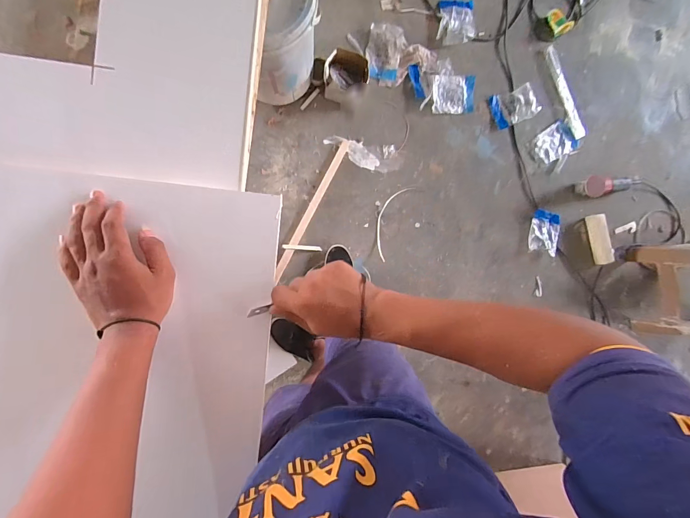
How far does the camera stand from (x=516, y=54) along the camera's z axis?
4.670 feet

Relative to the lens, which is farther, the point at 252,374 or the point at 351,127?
the point at 351,127

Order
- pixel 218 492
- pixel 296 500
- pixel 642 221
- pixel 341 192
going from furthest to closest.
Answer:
1. pixel 642 221
2. pixel 341 192
3. pixel 218 492
4. pixel 296 500

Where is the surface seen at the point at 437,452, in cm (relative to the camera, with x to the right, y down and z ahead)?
(9.9, 20.7, 37.1)

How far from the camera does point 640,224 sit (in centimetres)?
143.9

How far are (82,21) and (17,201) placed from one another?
0.253m

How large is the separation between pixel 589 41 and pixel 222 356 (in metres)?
1.898

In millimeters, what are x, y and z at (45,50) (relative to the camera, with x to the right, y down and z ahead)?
(-379, -264, 439)

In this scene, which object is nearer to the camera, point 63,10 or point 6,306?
point 6,306

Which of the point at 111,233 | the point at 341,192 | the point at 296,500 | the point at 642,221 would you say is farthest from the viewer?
the point at 642,221

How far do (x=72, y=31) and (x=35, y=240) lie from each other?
0.911 ft

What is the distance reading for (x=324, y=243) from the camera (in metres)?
1.280

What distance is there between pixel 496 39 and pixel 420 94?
0.421 metres

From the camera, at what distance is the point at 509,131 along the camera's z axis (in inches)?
54.86

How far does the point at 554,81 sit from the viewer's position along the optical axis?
1.428m

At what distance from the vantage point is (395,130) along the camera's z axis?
4.390 ft

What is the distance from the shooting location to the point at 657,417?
225 mm

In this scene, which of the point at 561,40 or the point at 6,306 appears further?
the point at 561,40

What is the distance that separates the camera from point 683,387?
0.800 feet

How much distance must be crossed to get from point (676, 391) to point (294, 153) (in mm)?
1222

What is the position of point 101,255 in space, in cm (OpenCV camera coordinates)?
(-24.8, -0.3, 35.3)

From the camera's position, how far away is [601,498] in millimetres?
203

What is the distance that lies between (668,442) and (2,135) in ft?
2.124
